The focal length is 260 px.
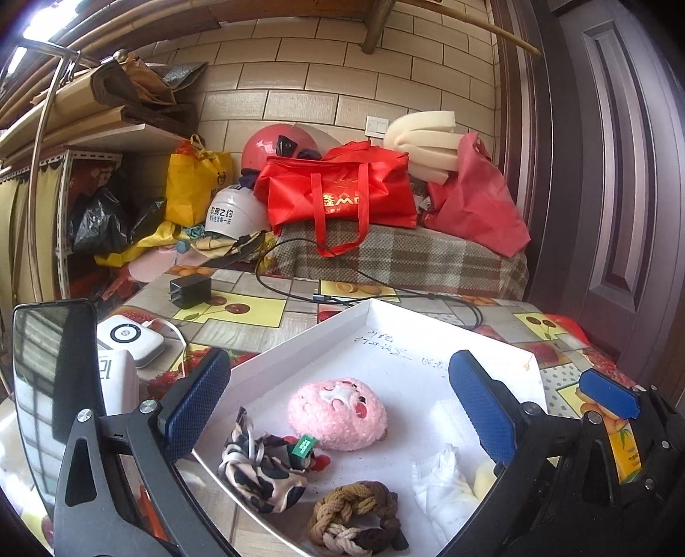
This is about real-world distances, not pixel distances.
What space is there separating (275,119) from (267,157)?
14.26 inches

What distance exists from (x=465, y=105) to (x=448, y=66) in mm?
202

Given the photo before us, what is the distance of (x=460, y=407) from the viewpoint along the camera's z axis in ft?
0.733

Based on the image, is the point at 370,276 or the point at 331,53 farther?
the point at 331,53

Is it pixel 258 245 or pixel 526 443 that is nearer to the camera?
pixel 526 443

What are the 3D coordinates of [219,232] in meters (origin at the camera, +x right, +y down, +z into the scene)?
(-0.338, -0.137, 0.687)

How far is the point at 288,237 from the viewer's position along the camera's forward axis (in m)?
0.634

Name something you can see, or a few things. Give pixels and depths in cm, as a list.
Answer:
- pink plush (338,414): 16.0 cm
- tray (300,343): 25.4 cm

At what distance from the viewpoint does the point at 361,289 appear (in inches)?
20.71

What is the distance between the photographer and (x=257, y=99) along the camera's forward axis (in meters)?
0.796

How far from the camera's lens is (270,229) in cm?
75.6

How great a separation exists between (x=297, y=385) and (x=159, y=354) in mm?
162

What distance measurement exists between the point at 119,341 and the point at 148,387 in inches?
2.78

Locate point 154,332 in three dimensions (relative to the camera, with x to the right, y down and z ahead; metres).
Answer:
(-0.215, 0.061, 0.248)

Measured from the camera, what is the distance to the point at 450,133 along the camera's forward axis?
24.09 inches

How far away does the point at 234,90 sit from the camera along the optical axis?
2.538 ft

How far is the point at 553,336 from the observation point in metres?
0.391

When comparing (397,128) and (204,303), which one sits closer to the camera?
(204,303)
